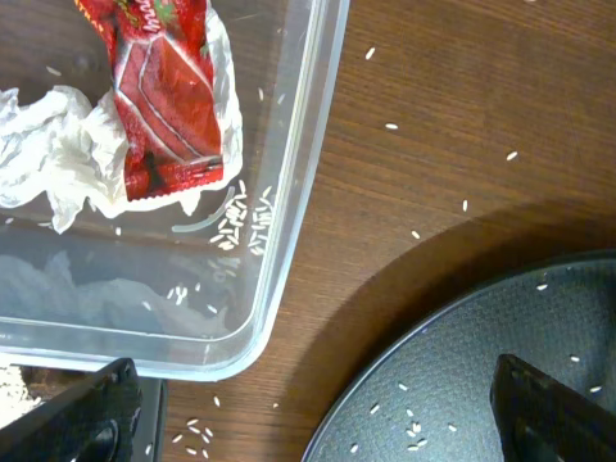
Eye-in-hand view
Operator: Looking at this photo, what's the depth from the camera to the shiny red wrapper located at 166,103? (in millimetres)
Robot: 177 mm.
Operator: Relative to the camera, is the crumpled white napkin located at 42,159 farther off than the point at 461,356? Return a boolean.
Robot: False
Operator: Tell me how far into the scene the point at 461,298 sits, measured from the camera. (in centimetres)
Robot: 24 cm.
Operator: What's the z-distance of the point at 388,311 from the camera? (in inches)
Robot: 10 in.
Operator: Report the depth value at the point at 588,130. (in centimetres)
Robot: 23 cm.
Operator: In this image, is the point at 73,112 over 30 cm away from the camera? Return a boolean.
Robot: False
